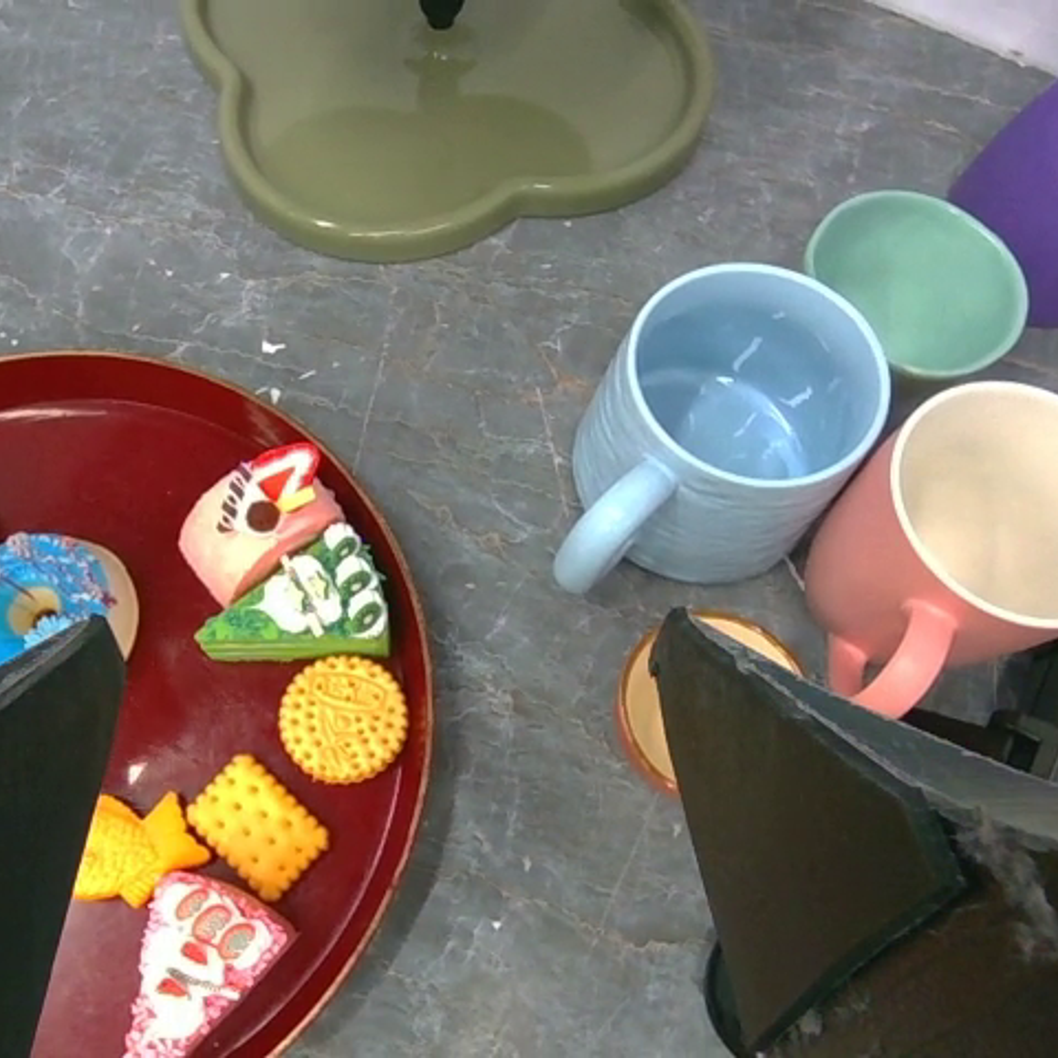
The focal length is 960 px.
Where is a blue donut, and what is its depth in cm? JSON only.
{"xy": [34, 589], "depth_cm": 35.7}
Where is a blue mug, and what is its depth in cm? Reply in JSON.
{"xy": [735, 417], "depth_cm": 39.9}
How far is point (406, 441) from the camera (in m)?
0.414
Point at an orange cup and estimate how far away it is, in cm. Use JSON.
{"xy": [988, 534], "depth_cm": 34.7}
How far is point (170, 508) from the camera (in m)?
0.400
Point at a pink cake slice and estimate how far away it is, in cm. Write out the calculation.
Pixel: (267, 508)
Edges: (227, 474), (288, 555)
Span in the image = sqrt((288 - 227)**2 + (555 - 474)**2) = 101 px
Real span ~ 3.7 cm
Distance from the camera = focal length * real span / span in the image = 960 * 3.7 / 101 = 35.2 cm
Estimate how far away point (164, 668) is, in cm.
37.3
